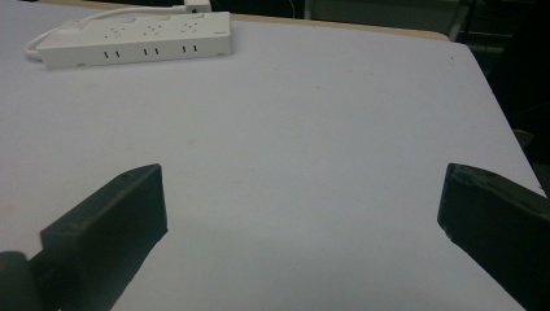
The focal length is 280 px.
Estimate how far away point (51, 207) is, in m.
0.18
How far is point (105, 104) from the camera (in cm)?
26.3
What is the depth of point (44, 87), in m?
0.29
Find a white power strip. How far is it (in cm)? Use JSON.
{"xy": [90, 42], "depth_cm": 31.4}
